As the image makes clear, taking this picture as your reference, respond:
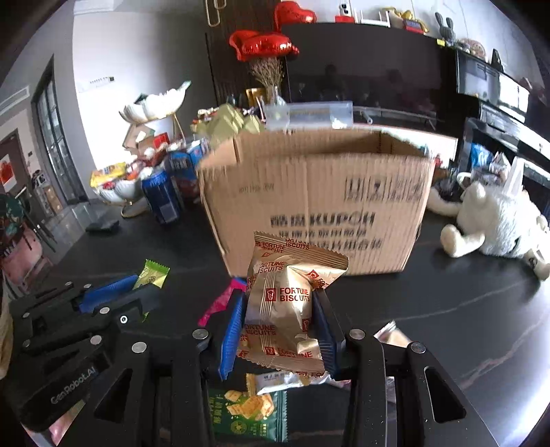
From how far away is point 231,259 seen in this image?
0.249 metres

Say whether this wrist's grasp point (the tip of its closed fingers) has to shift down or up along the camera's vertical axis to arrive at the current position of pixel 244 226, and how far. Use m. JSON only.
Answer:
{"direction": "up", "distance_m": 0.047}

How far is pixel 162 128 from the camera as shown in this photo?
2171mm

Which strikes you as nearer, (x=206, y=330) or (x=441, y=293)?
(x=206, y=330)

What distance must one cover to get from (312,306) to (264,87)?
5.604ft

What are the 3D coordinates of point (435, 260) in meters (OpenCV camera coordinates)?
(0.234, 0.035, 0.251)

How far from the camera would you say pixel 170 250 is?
338 mm

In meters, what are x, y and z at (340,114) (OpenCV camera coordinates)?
(0.137, -0.269, 0.397)

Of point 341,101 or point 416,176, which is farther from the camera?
point 341,101

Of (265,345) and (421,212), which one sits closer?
(265,345)

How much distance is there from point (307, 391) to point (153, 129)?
9.248 feet

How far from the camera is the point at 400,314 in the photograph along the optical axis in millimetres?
204

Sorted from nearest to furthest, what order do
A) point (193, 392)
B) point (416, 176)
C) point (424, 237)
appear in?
point (193, 392) < point (416, 176) < point (424, 237)

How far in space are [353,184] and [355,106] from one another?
1530mm

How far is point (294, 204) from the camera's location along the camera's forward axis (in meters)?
0.193

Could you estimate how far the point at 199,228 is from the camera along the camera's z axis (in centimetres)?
37.5

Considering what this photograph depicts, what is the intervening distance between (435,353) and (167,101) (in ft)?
2.264

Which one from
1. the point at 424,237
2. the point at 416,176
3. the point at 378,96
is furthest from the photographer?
the point at 378,96

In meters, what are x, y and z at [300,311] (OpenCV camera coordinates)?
(0.011, 0.037, 0.100)

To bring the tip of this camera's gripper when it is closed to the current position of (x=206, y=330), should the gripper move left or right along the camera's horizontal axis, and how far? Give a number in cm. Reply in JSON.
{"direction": "left", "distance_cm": 3.1}

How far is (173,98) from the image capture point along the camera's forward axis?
16.13 inches

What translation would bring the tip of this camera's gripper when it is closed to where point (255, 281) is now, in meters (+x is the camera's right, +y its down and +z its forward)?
(-0.013, -0.013, -0.017)

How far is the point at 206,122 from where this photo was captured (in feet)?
1.555

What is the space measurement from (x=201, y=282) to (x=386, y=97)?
65.67 inches

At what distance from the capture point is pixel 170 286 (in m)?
0.275

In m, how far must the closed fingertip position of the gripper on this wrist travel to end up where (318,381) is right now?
0.103

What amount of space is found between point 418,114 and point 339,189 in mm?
1659
